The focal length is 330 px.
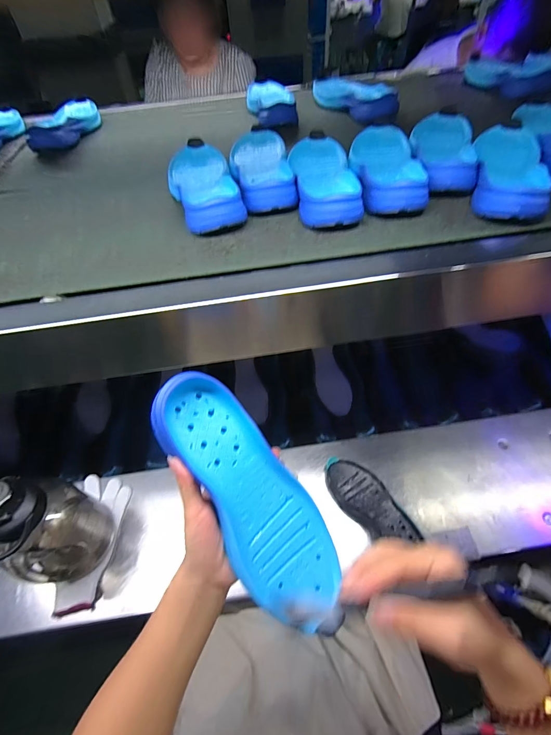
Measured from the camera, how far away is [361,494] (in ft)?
1.965

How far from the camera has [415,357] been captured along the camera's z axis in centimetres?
86.9

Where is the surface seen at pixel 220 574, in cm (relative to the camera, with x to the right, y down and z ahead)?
(-4.9, 18.4, 29.5)

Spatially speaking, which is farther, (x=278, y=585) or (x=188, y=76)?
(x=188, y=76)

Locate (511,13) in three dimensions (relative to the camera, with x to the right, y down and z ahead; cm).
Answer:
(63.2, -94.9, 88.9)

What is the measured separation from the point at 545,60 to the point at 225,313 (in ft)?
3.161

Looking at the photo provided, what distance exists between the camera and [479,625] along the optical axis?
23.0 centimetres

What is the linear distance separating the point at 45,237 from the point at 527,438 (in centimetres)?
92.5

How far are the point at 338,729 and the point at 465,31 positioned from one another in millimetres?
1720

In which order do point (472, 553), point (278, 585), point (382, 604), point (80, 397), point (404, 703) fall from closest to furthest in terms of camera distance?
point (382, 604)
point (278, 585)
point (404, 703)
point (472, 553)
point (80, 397)

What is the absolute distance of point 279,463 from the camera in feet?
1.072

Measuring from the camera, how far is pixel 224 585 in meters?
0.299

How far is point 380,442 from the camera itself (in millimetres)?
672

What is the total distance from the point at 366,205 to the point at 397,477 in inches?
18.85

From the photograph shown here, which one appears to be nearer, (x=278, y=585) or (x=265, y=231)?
(x=278, y=585)

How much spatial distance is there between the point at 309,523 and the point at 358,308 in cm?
67.6

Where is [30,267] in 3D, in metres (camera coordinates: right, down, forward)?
(-0.312, -0.127, 0.423)

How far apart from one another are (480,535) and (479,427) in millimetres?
212

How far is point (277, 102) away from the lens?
632 mm

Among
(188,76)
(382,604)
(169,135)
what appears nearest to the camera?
(382,604)

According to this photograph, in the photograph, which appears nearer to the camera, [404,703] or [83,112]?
[404,703]

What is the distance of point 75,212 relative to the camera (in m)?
0.515

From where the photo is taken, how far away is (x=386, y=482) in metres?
0.630
